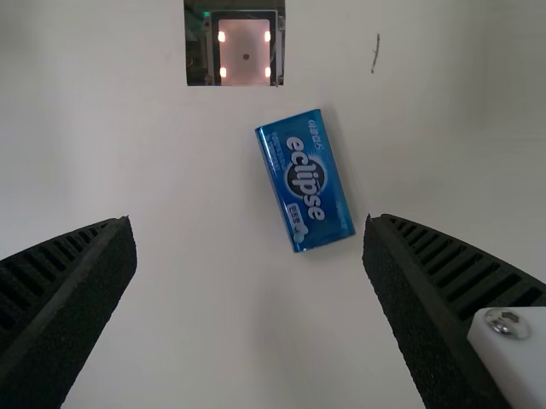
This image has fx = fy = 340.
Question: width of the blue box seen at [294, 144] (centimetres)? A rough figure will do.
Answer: 4 centimetres

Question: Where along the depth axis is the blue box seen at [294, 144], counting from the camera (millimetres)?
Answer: 186 millimetres

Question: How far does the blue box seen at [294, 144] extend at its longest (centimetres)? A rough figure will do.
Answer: 7 centimetres

